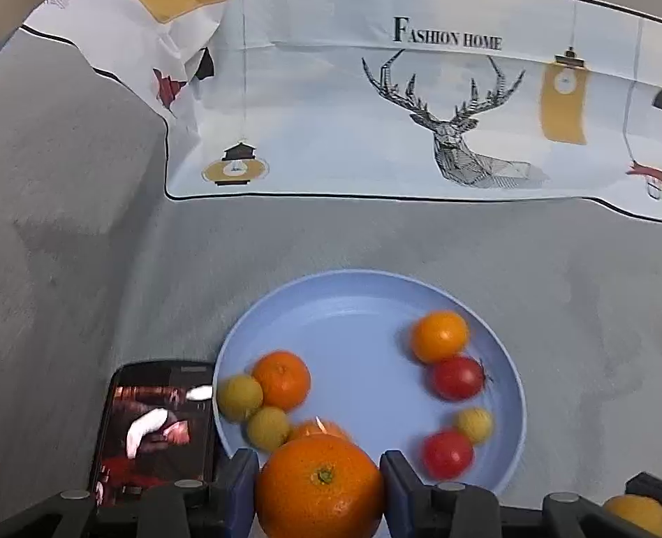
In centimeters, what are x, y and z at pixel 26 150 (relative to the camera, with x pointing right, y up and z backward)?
(-18.7, 7.9, -27.7)

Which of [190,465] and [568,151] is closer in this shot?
[190,465]

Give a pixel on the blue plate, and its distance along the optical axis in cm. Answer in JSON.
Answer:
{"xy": [337, 339], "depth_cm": 35.9}

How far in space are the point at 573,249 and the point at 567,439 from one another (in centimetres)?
20.6

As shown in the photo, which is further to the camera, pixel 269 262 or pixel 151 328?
pixel 269 262

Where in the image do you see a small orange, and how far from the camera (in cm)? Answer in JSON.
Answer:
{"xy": [281, 379], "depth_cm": 30.6}

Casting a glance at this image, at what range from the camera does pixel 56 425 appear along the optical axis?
251 millimetres

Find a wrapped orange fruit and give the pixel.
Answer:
[320,427]

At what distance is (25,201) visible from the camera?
0.26 m

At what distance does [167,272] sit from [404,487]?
0.33m

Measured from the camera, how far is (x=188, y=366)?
333mm

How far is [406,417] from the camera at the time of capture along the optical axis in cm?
32.2

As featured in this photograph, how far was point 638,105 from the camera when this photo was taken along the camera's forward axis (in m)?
0.58

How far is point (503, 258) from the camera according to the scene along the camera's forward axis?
0.45 m

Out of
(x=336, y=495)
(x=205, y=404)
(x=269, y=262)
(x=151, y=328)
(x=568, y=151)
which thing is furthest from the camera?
(x=568, y=151)

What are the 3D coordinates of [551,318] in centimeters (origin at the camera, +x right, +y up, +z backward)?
(18.2, -3.7, -40.1)

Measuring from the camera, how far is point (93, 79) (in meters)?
0.36

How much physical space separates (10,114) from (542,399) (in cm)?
41.6

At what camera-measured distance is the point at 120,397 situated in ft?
1.03

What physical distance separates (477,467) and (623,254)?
11.82 inches

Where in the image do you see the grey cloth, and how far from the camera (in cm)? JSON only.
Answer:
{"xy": [651, 360], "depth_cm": 37.6}

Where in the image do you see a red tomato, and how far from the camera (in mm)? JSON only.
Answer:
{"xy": [457, 377], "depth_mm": 327}
